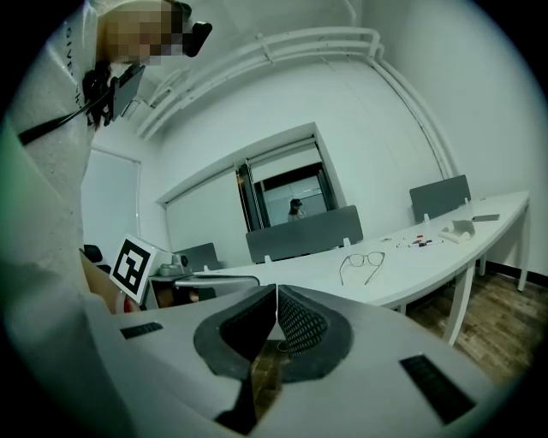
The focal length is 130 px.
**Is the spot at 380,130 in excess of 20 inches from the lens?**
Yep.

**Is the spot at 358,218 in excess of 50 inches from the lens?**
Nope.

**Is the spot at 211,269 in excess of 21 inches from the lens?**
Yep.

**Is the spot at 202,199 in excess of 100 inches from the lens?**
Nope.

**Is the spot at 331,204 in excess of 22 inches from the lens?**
Yep.

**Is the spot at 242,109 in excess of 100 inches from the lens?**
Nope.

